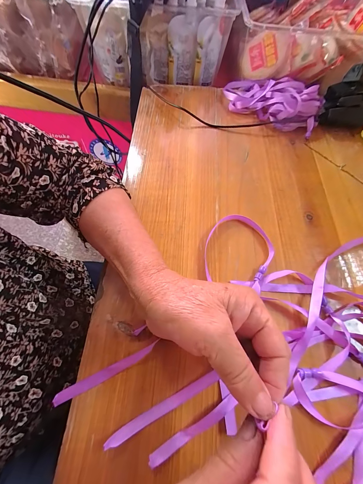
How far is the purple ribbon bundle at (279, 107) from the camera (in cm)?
38.6
